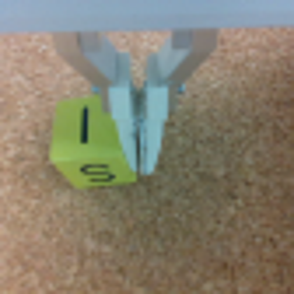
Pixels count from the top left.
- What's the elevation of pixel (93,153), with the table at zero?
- It's 4.4 cm up.
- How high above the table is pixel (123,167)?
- Its height is 2.8 cm.
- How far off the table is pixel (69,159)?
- Its height is 4.3 cm.
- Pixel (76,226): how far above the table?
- Its height is 0.0 cm.
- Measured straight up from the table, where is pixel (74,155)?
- It's 4.3 cm up.
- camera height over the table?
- The camera is at 18.6 cm.
